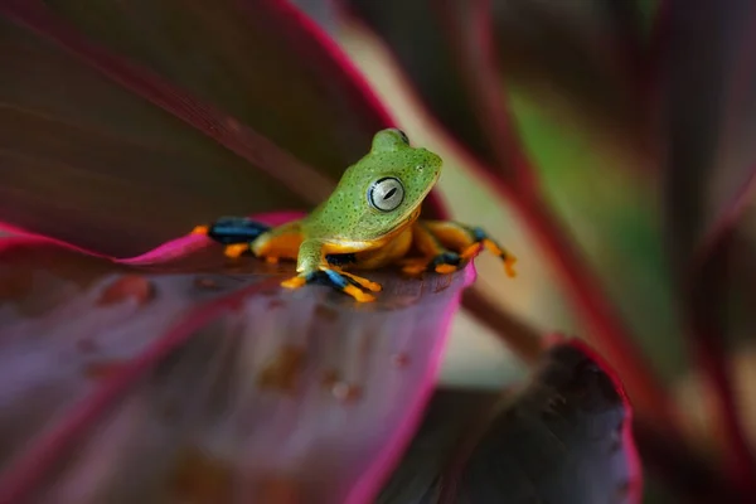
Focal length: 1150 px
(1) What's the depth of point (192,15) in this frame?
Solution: It's 21.2 centimetres away.
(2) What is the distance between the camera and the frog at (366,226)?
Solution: About 20.0 centimetres.
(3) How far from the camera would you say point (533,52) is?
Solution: Approximately 27.6 centimetres.
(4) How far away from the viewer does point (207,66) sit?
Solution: It's about 21.5 centimetres away.
